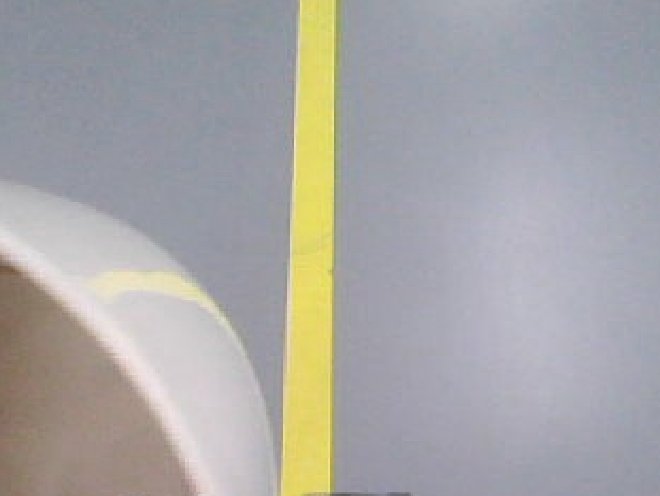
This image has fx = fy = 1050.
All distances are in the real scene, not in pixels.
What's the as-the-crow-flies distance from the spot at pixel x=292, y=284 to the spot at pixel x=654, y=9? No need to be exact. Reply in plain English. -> About 0.5 metres, straight-line.
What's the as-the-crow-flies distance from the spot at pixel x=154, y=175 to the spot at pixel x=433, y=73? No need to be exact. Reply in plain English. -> About 0.4 metres, straight-line.
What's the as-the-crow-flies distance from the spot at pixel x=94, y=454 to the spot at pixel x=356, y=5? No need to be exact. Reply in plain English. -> About 1.4 metres, straight-line.
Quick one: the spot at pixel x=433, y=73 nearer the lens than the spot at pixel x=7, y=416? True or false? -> false
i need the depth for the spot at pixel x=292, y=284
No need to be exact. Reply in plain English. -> Close to 1.3 metres.
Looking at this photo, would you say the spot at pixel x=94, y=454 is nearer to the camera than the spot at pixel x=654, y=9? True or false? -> true
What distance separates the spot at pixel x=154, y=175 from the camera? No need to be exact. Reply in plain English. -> Approximately 1.4 metres.
